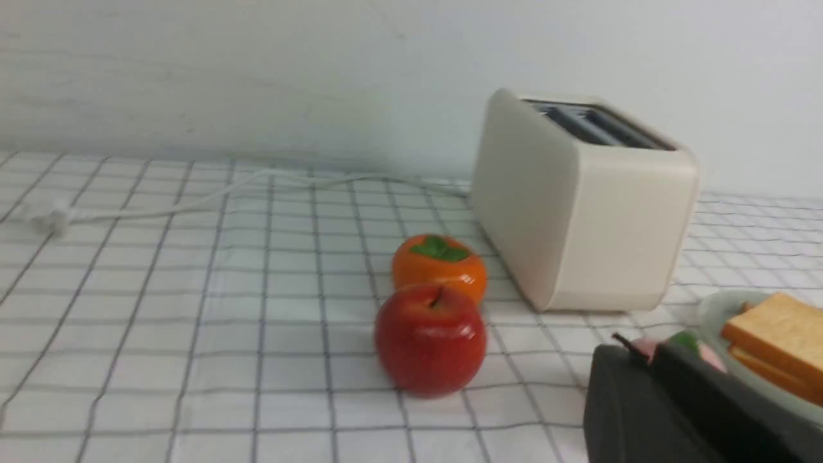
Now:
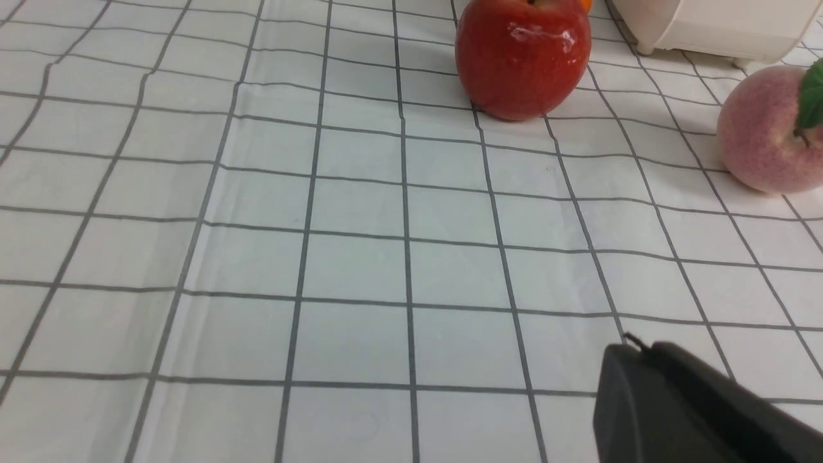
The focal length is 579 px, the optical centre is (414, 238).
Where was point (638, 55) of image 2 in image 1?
[535, 313]
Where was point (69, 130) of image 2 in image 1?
out of view
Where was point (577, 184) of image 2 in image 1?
[495, 458]
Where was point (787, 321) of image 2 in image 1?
out of view
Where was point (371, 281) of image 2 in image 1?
out of view
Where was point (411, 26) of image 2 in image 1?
[338, 308]
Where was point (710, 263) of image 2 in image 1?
out of view
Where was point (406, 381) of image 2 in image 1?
out of view
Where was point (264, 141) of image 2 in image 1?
[204, 457]
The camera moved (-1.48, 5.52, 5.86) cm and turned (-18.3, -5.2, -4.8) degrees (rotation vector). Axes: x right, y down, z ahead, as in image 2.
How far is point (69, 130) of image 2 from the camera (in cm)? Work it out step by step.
Match in image 1: out of view, so can't triangulate
Depth by eye ≈ 28.6 cm
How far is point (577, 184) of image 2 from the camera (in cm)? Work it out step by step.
Match in image 1: (495, 458)
Lens distortion: small
Without the rotation = (495, 458) rotated by (18.3, 5.2, 4.8) degrees = (532, 273)
Shift in y = 273 − 184 = 89 px
Pixels from centre = 273 − 238 = 35 px
Depth = (focal length × move down − pixels from centre × move ahead) / shift = (579 × 5.52 − 35 × 5.86) / 89 = (3196.08 − 205.1) / 89 = 2990.98 / 89 = 33.6 cm
